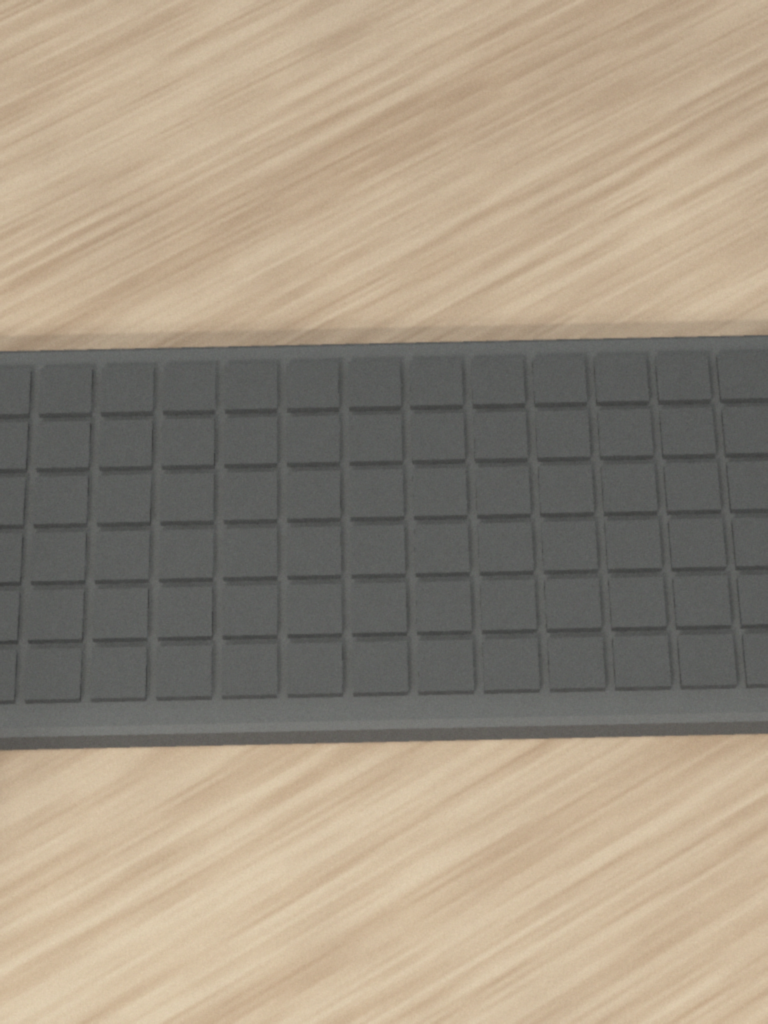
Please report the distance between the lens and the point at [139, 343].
about 81 centimetres
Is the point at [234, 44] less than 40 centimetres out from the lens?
no
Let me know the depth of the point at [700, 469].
about 77 centimetres
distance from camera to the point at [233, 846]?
about 73 centimetres
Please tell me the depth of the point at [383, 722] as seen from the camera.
about 73 centimetres
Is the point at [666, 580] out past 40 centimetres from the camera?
yes
